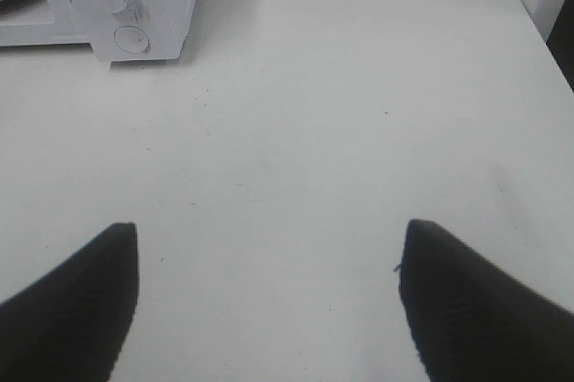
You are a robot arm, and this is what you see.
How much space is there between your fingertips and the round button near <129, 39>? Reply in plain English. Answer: Around 44.1 centimeters, I'd say.
